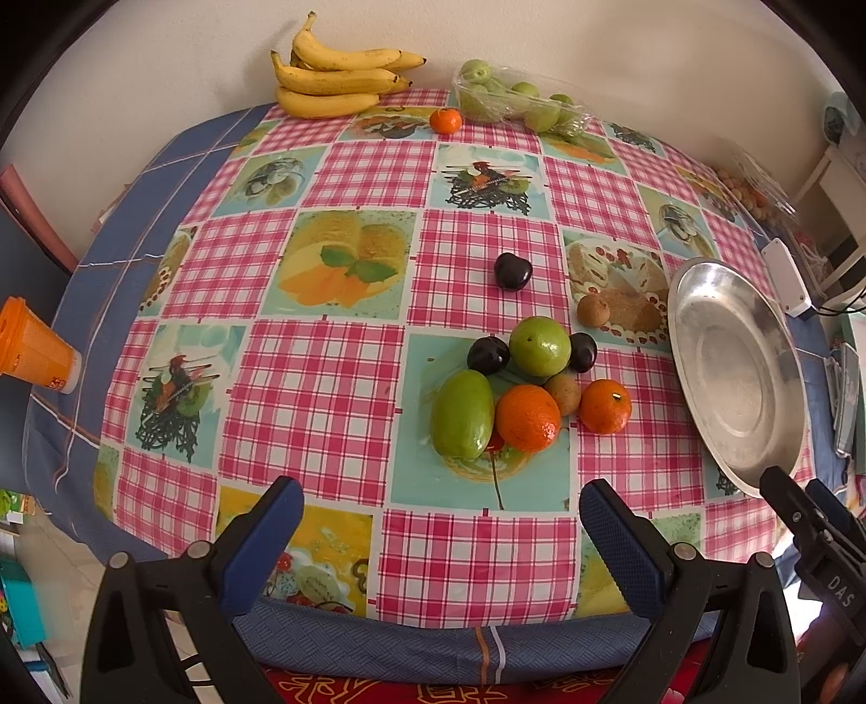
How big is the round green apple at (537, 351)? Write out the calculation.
Real size ≈ 3.8 cm
Edges: (521, 371), (560, 323)
Size in the image = sqrt((560 - 521)^2 + (371 - 323)^2) = 62 px
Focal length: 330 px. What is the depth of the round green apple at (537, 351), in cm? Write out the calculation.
Depth = focal length * real size / size in the image = 330 * 3.8 / 62 = 20.2 cm
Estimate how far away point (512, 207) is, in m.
0.278
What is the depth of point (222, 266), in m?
0.251
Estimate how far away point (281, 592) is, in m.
0.167
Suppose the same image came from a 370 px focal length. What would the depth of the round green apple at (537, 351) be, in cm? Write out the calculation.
Depth = focal length * real size / size in the image = 370 * 3.8 / 62 = 22.7 cm
